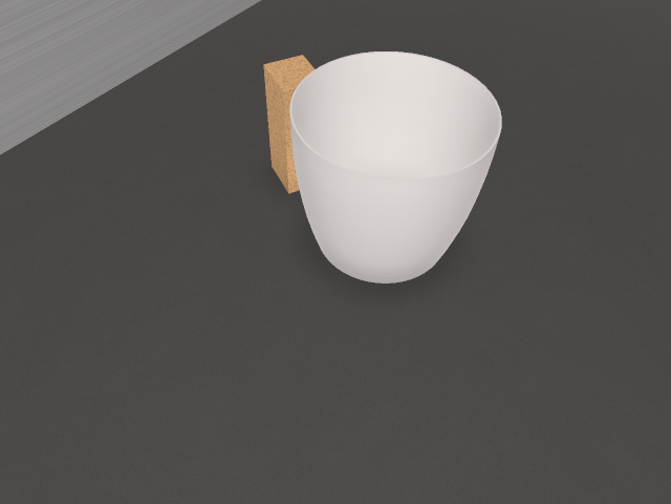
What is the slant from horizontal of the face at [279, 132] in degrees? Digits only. 90
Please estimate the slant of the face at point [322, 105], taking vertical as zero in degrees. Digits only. 3
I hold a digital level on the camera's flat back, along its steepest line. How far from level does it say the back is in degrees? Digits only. 41
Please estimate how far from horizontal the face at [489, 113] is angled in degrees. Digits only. 89
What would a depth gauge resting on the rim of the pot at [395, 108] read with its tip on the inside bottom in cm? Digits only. 17.2
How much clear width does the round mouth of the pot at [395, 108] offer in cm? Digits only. 20.2
